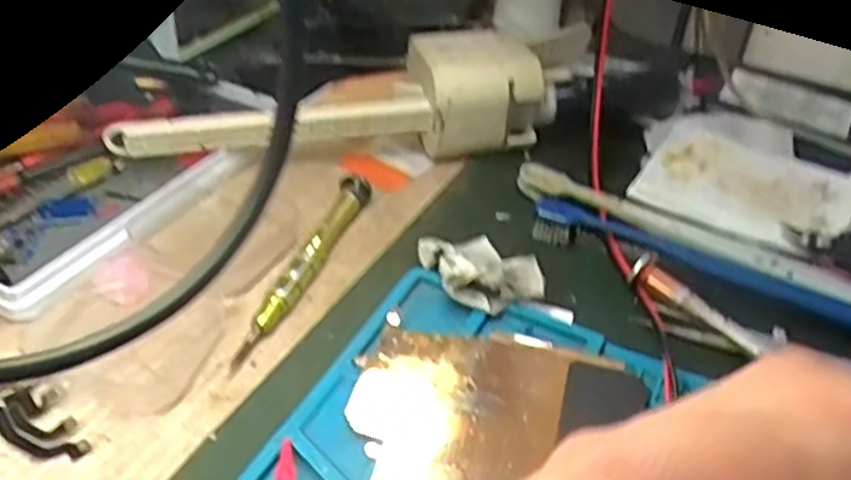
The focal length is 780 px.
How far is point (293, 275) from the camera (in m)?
0.339
